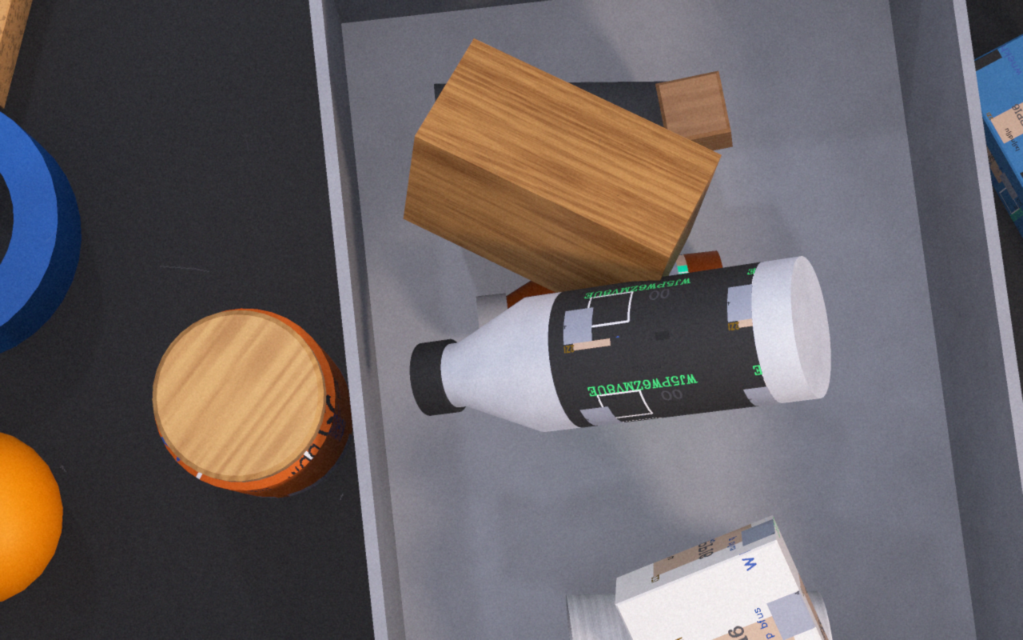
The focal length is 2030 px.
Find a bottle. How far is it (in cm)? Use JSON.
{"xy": [638, 350], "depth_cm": 76.7}
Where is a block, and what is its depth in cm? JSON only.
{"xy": [552, 178], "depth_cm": 77.5}
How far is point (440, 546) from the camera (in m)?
0.90
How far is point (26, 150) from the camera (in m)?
0.88
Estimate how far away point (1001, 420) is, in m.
0.81
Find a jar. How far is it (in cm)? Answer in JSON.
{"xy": [252, 404], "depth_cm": 78.8}
